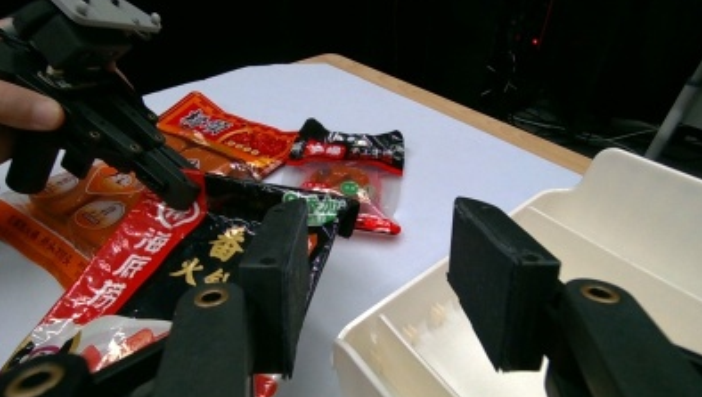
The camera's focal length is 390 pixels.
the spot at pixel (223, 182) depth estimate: 25.0 centimetres
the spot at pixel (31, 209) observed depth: 32.5 centimetres
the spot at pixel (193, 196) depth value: 25.1 centimetres
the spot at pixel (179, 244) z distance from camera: 24.1 centimetres
